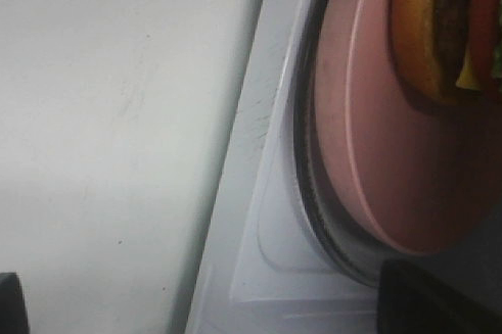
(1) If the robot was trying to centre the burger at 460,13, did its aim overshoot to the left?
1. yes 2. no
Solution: 1
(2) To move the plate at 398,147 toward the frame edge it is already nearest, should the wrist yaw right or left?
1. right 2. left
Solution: 2
